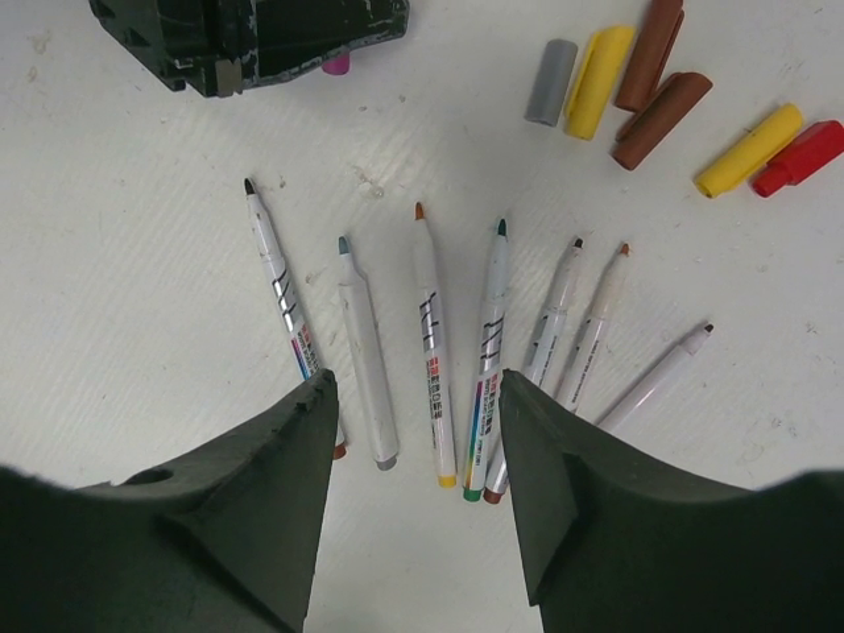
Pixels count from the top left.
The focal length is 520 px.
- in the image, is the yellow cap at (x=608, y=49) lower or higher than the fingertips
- Higher
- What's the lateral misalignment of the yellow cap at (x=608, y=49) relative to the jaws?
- Right: 7.1cm
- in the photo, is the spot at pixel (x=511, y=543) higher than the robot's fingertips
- No
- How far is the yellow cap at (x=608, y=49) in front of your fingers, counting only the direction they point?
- 12.1cm
